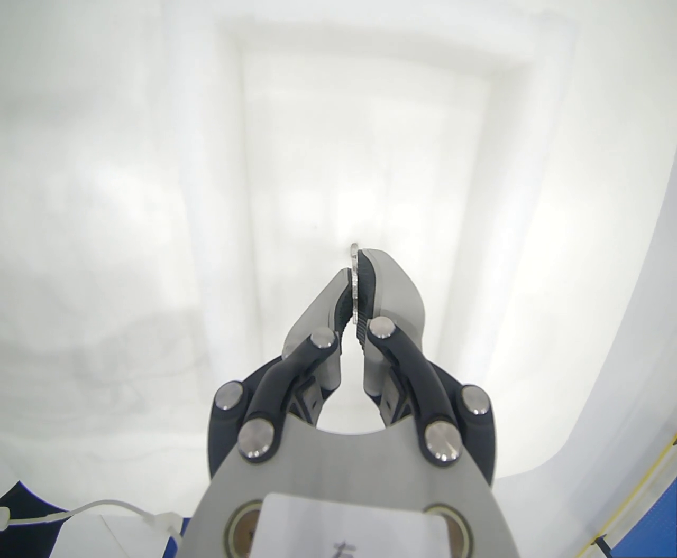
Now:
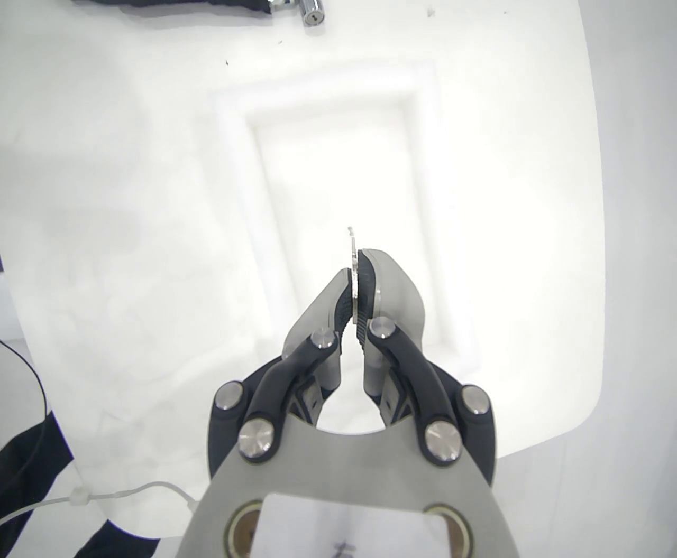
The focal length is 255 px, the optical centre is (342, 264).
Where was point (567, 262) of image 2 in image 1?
[584, 318]
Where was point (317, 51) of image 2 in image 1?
out of view
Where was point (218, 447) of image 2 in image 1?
on the gripper
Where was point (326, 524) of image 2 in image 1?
on the gripper
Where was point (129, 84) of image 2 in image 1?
out of view
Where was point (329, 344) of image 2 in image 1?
on the gripper
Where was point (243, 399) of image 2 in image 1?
on the gripper
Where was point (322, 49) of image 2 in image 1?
out of view
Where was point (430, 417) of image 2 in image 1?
on the gripper
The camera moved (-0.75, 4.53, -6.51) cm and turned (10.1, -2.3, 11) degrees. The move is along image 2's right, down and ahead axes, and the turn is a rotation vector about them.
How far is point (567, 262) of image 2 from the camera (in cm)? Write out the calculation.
Same point in image 1: (584, 318)
Lens distortion: too large to triangulate
Estimated depth: about 26.9 cm
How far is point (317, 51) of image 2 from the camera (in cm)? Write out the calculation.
Same point in image 1: out of view, so can't triangulate
Estimated depth: about 20.8 cm
